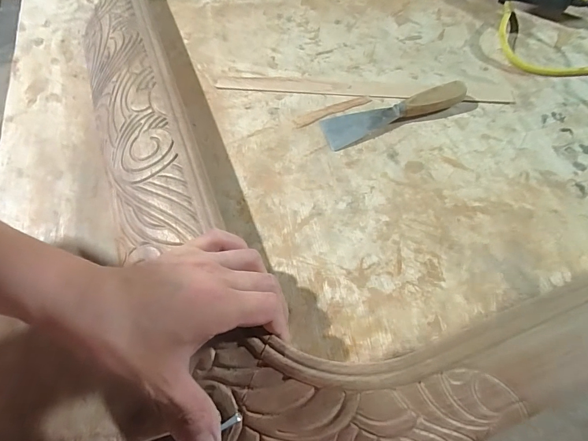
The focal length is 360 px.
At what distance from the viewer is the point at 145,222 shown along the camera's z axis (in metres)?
0.314

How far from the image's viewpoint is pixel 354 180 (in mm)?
368

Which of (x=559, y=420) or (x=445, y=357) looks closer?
(x=445, y=357)

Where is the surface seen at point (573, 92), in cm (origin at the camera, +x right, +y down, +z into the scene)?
(33.5, -15.4, 42.6)

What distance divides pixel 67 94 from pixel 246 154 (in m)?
0.258

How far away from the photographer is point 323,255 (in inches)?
12.86

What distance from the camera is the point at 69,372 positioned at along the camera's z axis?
284mm

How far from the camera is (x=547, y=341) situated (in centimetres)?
24.8

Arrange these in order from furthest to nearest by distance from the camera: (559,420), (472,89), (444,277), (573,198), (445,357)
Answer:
1. (559,420)
2. (472,89)
3. (573,198)
4. (444,277)
5. (445,357)

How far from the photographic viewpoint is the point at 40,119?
0.431m

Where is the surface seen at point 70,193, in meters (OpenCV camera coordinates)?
(-0.236, -0.028, 0.375)

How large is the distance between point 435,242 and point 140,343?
0.846 ft

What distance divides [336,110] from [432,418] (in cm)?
32.1

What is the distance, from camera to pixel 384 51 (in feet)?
1.558

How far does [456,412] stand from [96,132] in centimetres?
43.8

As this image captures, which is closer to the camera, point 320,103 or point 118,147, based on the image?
point 118,147

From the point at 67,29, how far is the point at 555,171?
2.178 ft

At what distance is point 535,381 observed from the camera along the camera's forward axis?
0.243 m

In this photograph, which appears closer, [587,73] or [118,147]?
[118,147]

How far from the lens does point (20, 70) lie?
480 mm

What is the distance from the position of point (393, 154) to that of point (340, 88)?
0.119m

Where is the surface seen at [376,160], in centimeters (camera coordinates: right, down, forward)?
(8.8, -6.4, 37.9)

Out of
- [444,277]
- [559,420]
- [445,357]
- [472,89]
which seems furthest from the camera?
[559,420]
